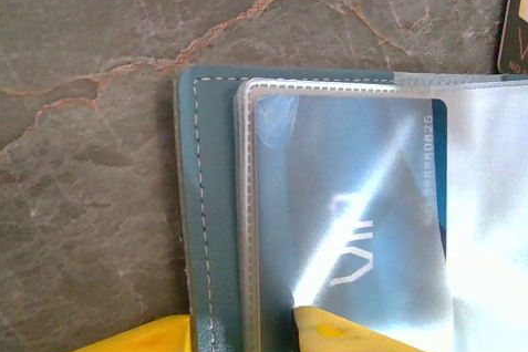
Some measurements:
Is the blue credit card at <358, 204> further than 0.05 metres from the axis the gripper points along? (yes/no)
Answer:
no
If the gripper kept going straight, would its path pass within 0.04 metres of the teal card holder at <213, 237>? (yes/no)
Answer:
yes
